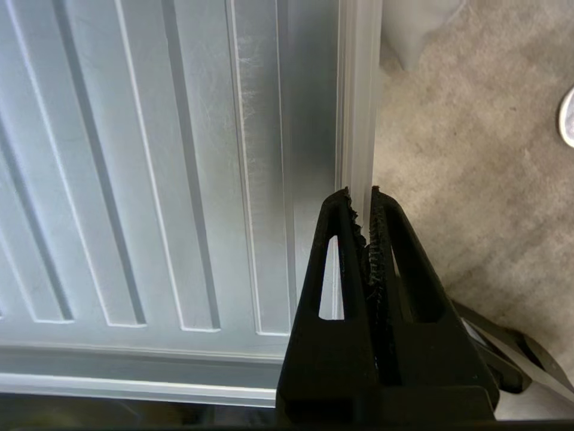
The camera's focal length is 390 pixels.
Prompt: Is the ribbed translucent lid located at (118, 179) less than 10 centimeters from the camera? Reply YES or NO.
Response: NO

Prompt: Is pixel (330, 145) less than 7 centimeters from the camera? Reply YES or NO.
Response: NO

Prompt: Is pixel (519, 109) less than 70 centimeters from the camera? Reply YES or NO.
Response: YES

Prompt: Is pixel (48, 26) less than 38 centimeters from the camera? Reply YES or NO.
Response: YES

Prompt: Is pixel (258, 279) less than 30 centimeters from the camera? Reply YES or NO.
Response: YES

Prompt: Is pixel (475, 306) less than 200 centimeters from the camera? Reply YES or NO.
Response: YES

